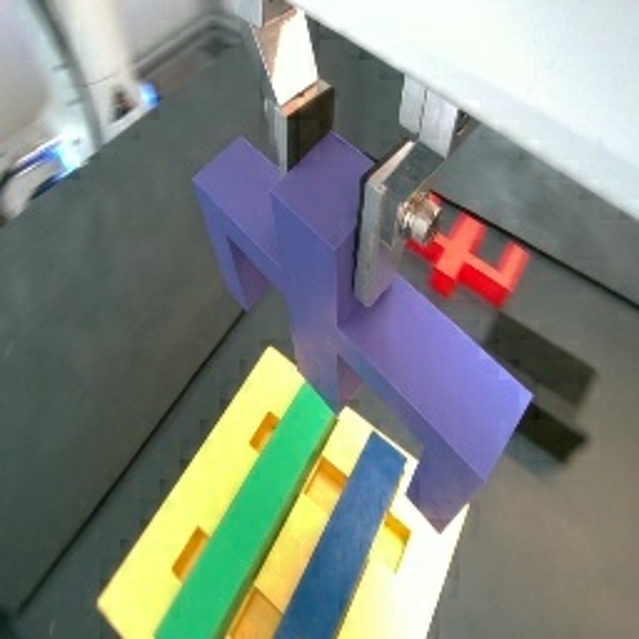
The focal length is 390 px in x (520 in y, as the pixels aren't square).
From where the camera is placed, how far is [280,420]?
14.17 inches

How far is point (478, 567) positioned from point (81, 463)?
1.308ft

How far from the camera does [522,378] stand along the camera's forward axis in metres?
0.472

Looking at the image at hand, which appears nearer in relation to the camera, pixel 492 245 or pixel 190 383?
pixel 190 383

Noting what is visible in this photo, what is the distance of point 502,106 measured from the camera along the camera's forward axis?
67 mm

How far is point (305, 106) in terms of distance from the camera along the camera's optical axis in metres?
0.141

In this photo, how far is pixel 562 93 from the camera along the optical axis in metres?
0.060

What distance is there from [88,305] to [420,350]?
14.23 inches

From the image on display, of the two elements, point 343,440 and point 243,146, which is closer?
point 243,146

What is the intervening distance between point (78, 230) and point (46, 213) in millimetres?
29

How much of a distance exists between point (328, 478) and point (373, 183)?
1.008 ft

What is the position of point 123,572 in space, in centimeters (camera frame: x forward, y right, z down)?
(32.3, -15.7, 15.7)

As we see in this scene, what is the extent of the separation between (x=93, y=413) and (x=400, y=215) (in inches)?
15.09

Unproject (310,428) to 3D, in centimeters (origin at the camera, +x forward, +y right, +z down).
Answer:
(35.6, -0.1, 7.2)

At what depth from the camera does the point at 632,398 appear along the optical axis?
46.6 centimetres

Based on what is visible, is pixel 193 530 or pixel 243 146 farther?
pixel 193 530

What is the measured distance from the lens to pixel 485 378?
0.146 metres

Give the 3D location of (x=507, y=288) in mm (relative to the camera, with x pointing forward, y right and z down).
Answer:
(504, 254, -33)

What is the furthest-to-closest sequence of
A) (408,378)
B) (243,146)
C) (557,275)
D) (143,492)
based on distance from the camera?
(557,275)
(143,492)
(243,146)
(408,378)

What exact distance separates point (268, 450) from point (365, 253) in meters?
0.244

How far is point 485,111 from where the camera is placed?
0.071 m

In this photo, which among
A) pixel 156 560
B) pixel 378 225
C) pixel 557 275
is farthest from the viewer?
pixel 557 275

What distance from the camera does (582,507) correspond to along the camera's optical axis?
1.333 ft
